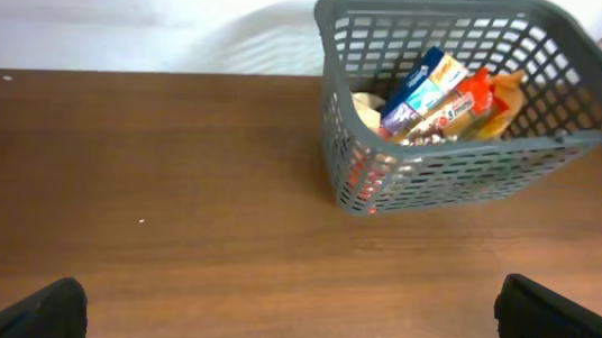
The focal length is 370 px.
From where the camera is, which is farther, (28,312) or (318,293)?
(318,293)

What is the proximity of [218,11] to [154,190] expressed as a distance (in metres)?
0.345

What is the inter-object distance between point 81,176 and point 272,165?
33.0cm

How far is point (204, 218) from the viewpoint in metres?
0.623

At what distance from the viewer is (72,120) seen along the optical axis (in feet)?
2.289

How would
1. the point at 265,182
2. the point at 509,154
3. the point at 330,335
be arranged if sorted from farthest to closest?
the point at 265,182 → the point at 330,335 → the point at 509,154

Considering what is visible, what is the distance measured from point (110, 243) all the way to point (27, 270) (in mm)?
114

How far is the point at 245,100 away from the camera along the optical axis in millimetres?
770

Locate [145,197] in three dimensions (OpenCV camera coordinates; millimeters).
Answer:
(-265, 48, 632)

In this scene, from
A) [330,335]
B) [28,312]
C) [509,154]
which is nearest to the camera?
[28,312]

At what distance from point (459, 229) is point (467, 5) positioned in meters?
0.388

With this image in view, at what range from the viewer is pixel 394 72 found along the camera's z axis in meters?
0.673

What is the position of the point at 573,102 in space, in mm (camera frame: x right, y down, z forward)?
(495, -120, 638)

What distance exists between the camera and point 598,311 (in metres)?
0.606

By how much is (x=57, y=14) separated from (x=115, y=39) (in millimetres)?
95

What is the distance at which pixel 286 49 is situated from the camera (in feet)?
2.514

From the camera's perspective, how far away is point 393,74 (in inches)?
26.70

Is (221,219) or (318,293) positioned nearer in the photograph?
(318,293)

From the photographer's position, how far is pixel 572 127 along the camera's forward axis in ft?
2.075

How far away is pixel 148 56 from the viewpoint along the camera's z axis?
748 millimetres

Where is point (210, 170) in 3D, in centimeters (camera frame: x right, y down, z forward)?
(-16.4, 0.2, 67.4)

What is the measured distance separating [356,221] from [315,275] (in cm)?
12.4

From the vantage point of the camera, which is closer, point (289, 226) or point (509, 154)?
point (509, 154)
